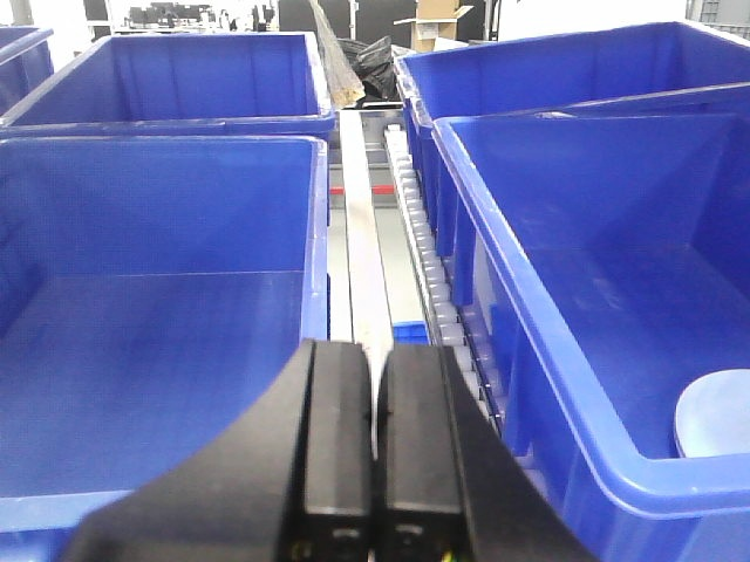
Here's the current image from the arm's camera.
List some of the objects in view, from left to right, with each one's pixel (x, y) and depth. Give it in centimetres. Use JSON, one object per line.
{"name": "blue plastic bin", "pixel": [152, 289], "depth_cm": 61.1}
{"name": "blue plastic bin", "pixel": [185, 83], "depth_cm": 95.6}
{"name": "blue plastic bin", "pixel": [558, 70], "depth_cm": 92.3}
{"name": "blue plastic bin", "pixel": [602, 265], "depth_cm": 67.2}
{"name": "white round lid", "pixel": [713, 413], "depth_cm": 46.5}

